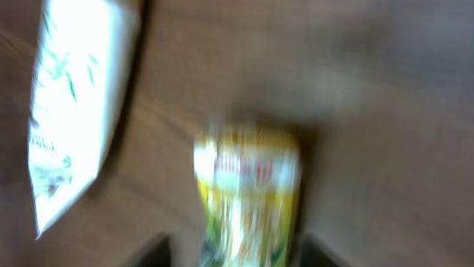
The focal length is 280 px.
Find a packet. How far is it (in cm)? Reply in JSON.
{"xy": [90, 26], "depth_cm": 16.4}
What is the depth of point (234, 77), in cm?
17.6
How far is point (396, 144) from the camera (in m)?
0.147
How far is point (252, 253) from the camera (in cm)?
14.5
